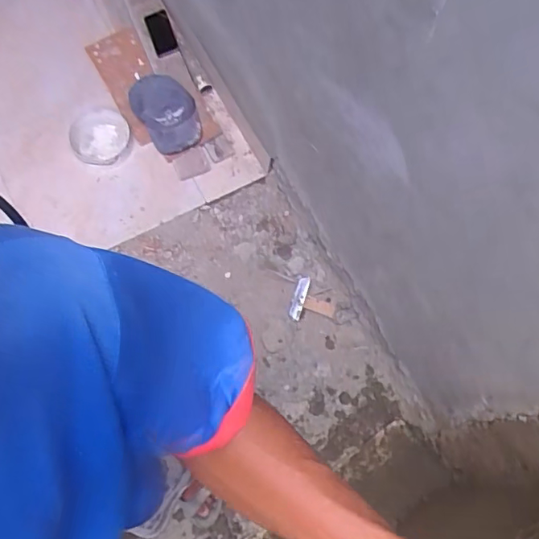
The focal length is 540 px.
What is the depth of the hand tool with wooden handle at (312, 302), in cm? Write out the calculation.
Edges: (289, 308), (335, 308)
Actual span ≈ 12.6 cm
Span in pixels = 335 - 289 = 46 px
Depth = focal length · actual span / span in pixels = 540 · 12.6 / 46 = 147.9 cm
